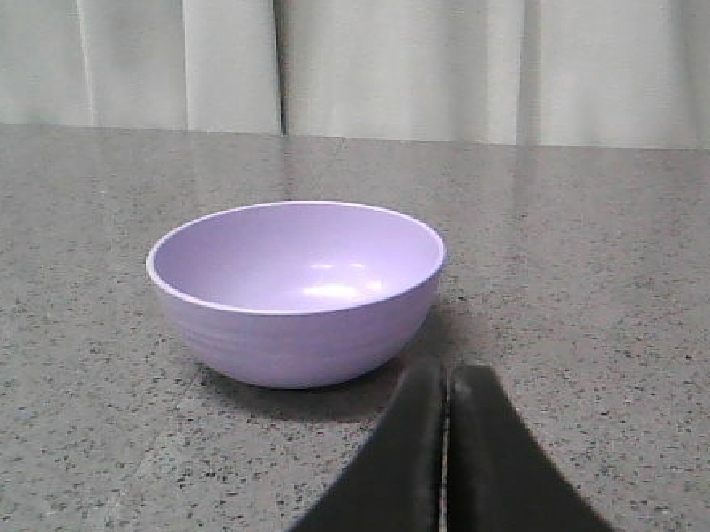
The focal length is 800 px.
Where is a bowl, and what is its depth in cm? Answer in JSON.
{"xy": [285, 293], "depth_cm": 41.2}
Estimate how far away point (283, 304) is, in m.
0.409
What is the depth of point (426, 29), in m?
0.771
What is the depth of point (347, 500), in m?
0.080
